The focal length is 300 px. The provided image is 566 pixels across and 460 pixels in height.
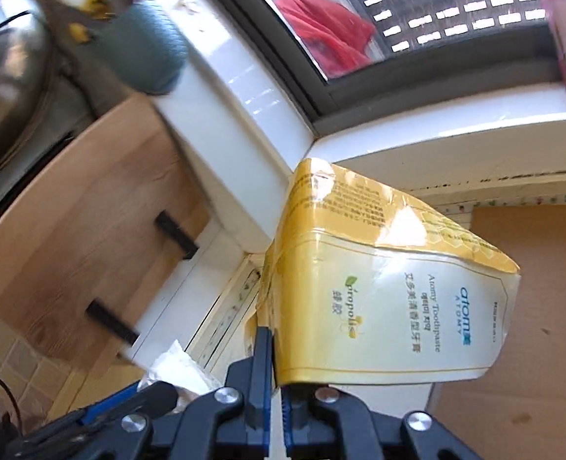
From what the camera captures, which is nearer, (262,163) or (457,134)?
(457,134)

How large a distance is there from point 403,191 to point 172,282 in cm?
37.5

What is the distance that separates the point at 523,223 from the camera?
28.1 cm

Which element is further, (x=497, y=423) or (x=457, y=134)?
(x=457, y=134)

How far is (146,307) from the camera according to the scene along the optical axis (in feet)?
1.254

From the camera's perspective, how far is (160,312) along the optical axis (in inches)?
16.59

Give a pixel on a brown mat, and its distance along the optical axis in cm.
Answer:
[528, 312], 21.3 cm

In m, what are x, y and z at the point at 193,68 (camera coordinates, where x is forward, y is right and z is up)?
(0.397, -0.132, 0.248)

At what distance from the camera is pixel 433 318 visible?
10.0cm

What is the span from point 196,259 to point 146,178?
0.171 m

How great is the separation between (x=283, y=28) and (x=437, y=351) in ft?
1.827

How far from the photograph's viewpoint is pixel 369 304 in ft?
0.315

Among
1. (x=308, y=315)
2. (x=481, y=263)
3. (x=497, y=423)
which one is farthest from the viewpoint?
(x=497, y=423)

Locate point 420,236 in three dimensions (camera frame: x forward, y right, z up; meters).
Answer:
(0.119, 0.059, -0.002)

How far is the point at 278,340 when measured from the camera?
93 mm

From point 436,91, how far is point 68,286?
56.4 cm

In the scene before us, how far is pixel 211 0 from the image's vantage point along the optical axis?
0.419 m

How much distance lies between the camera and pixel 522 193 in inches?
11.69

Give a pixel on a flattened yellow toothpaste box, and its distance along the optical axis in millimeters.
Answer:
(396, 302), 99 millimeters
